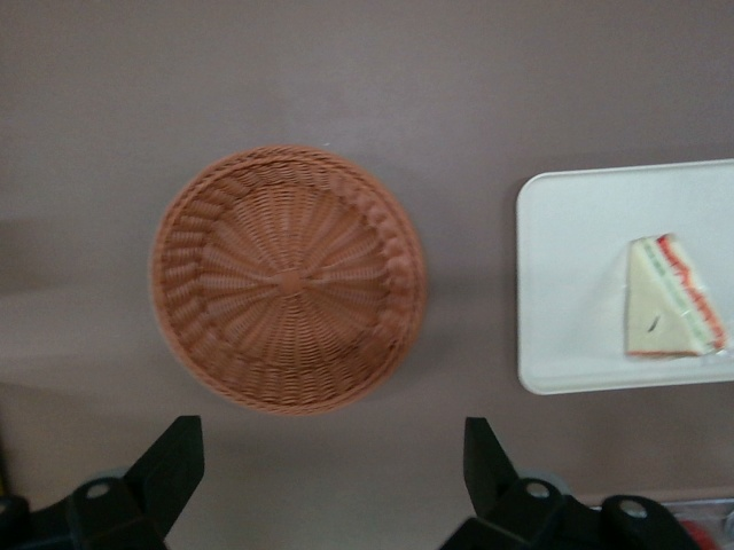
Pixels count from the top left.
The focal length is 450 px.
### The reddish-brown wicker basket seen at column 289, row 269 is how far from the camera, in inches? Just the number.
20.0

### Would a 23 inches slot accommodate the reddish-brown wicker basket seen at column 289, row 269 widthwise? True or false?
true

